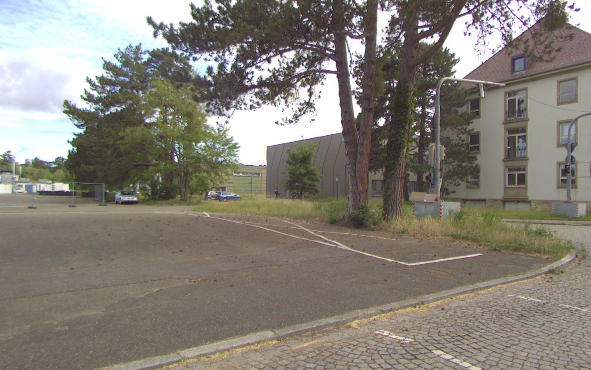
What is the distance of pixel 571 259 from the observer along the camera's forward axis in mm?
8954

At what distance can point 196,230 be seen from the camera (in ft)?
36.7

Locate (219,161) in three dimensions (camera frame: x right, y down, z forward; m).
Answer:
(-8.79, -2.60, 43.98)

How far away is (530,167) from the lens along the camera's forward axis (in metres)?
36.0

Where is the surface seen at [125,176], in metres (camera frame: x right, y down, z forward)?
(-25.23, -1.14, 56.17)

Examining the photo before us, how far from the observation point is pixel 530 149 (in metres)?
35.9

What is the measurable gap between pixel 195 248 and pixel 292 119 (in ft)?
42.8

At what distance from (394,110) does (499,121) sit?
28873 mm

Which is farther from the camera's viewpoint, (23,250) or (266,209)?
(266,209)

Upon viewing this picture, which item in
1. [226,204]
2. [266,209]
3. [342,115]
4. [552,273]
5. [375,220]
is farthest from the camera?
[226,204]

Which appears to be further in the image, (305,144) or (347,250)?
(305,144)

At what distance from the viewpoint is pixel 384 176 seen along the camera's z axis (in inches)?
588

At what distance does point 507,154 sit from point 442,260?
34420 millimetres

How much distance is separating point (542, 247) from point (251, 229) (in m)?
7.76

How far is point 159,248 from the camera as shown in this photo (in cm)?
829

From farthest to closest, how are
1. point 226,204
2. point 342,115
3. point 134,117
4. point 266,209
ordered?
point 134,117, point 226,204, point 266,209, point 342,115

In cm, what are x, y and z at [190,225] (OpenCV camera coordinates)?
(-333, 123, 1204)

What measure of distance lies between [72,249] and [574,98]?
38814 mm

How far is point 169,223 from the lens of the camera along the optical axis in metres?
12.5

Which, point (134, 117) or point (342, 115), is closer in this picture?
point (342, 115)

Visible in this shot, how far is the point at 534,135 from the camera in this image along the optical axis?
35.7 metres

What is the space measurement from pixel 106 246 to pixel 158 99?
3883cm

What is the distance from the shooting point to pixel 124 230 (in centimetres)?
1068
